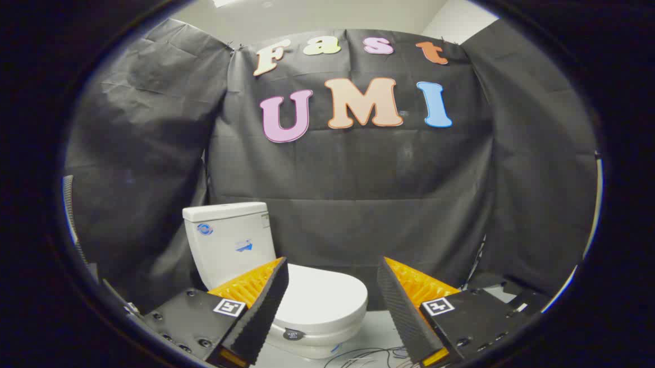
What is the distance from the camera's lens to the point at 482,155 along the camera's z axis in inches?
26.14

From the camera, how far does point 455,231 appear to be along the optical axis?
0.701 m

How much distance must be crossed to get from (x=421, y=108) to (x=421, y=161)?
0.987ft

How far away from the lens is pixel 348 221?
809mm

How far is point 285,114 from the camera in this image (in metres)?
0.853

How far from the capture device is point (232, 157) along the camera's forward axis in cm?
89.5

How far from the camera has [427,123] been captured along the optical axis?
0.714m

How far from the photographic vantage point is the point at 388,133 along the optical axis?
0.759m

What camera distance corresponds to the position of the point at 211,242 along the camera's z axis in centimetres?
48.1

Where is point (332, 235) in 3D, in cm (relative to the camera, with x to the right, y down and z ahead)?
(2.2, 27.2, 81.9)

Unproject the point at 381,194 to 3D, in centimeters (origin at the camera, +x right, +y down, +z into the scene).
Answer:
(23.7, 5.2, 78.6)

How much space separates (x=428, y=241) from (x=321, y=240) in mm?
517

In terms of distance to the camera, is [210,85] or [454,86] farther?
[210,85]

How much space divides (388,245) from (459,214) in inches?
15.45

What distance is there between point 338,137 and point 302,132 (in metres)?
0.176

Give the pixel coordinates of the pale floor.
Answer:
(381,323)

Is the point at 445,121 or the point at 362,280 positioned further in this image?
the point at 362,280
